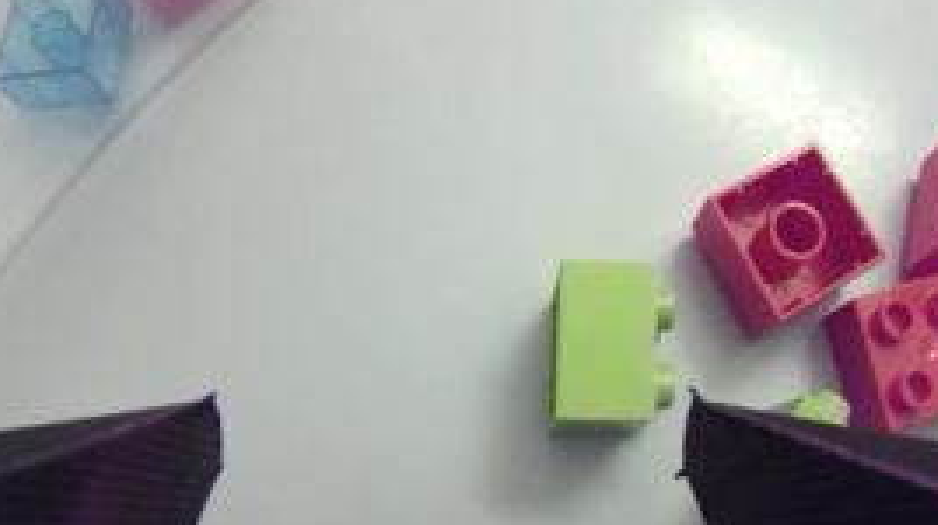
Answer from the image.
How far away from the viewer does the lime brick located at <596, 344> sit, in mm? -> The depth is 148 mm.
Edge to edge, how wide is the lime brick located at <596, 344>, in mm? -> About 21 mm.
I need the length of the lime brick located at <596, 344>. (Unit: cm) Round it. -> Maybe 3 cm.
